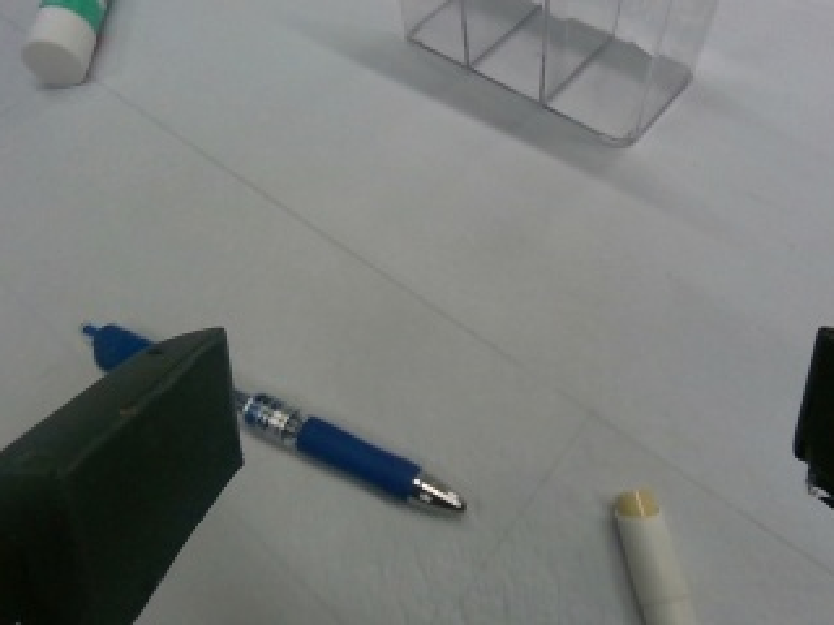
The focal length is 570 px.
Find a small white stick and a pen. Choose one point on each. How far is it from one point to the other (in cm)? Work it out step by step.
Small white stick: at (652, 558), depth ≈ 15.3 cm
Pen: at (329, 451), depth ≈ 17.2 cm
Gap across the image ≈ 9.5 cm
Depth gap = 17.2 - 15.3 = 1.9 cm
Straight-line distance = √(gap across the image² + depth gap²) = √(9.5² + 1.9²) = 9.7 cm
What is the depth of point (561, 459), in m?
0.175
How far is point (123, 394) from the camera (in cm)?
6.7
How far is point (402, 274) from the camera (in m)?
0.211
